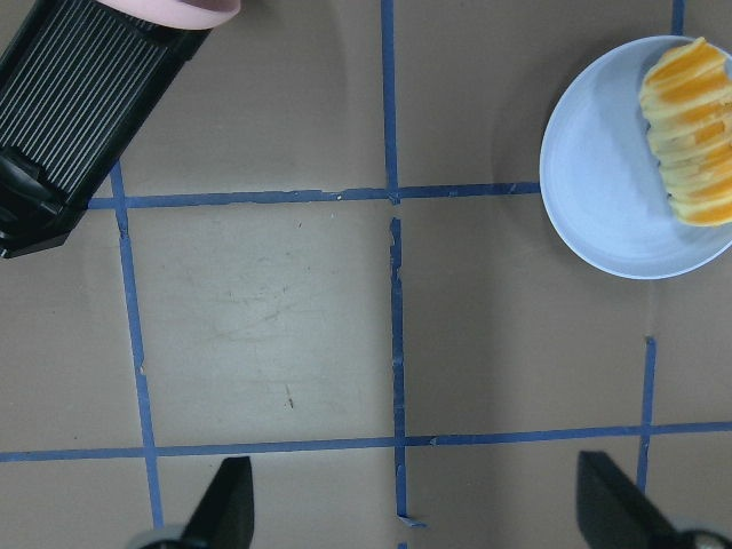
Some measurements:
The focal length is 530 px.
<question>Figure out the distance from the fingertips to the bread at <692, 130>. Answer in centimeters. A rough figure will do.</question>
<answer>Around 39 centimeters, I'd say.</answer>
